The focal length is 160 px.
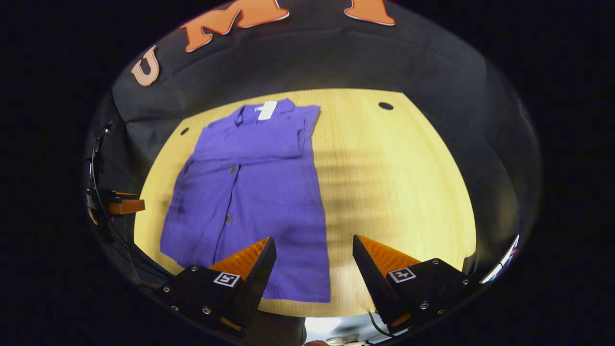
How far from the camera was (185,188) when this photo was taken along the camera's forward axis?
11.81 inches

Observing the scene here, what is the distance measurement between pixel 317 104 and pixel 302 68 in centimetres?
16.7

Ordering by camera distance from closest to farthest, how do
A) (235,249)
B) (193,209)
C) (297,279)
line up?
(297,279) → (235,249) → (193,209)

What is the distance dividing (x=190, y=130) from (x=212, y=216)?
527mm

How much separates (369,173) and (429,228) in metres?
0.182

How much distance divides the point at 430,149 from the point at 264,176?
425mm

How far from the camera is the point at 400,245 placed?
20.6 cm

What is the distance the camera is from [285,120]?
416 mm

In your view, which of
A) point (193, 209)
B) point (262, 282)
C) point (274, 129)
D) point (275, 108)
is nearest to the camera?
point (262, 282)

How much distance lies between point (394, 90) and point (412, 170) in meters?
0.466

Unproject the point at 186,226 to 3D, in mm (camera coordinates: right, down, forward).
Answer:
(-266, 120, 242)

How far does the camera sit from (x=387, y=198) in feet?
0.854

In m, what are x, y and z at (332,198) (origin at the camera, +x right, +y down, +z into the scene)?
(0.043, 0.043, 0.273)

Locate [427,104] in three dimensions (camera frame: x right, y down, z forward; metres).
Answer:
(0.541, -0.378, 0.467)

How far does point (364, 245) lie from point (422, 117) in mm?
532

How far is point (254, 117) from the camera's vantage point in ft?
1.497

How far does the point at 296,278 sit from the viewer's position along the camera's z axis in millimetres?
190

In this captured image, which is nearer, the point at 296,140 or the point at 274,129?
the point at 296,140

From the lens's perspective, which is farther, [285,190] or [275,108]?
[275,108]

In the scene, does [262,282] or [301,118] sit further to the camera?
[301,118]

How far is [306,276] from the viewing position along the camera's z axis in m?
0.192

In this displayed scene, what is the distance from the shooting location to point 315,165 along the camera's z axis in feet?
1.054

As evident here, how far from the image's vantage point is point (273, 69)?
1.323 ft
